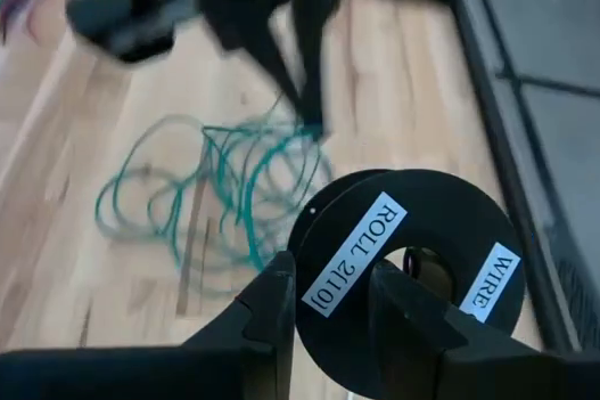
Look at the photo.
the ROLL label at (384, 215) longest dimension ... 1.5 inches.
